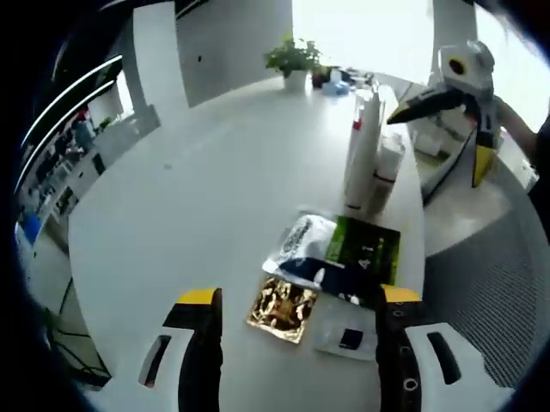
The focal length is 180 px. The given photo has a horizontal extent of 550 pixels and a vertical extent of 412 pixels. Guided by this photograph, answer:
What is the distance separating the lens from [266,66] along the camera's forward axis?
0.788 metres

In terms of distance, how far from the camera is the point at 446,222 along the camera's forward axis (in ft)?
3.663

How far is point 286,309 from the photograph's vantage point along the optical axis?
0.180 meters

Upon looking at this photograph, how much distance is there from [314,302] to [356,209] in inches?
5.12

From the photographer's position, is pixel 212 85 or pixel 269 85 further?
pixel 212 85

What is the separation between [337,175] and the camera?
0.326 metres

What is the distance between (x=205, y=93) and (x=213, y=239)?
2984mm

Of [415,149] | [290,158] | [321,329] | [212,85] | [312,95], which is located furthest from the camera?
[212,85]

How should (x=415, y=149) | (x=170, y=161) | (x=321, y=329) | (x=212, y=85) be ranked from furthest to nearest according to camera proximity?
(x=212, y=85), (x=415, y=149), (x=170, y=161), (x=321, y=329)

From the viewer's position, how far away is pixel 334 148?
0.392 meters

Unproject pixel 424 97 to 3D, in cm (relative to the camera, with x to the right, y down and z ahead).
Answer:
(19.1, -16.6, 17.3)

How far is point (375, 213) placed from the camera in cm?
23.3

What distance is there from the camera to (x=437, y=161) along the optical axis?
1.616 meters

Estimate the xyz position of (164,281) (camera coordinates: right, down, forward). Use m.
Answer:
(-0.183, 0.100, 0.199)

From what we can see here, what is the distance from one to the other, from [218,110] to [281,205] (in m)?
0.721

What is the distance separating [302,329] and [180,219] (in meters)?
0.259

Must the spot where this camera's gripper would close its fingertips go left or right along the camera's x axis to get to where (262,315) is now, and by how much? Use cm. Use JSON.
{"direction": "left", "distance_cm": 3.0}

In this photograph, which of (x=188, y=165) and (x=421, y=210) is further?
(x=188, y=165)

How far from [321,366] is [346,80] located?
1.372 m

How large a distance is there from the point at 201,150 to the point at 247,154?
0.160 metres

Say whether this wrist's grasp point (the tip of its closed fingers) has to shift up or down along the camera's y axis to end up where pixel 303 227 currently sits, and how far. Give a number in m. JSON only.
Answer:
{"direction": "up", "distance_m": 0.029}

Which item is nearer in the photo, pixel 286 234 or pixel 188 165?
pixel 286 234

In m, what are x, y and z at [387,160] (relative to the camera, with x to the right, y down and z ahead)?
(0.104, -0.056, 0.175)

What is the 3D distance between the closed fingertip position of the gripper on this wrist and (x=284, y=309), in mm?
80

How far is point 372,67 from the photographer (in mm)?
1474

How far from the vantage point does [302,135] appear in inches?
17.51

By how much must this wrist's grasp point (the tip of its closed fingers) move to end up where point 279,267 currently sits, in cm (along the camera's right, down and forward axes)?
(-1.3, 1.7, 8.9)
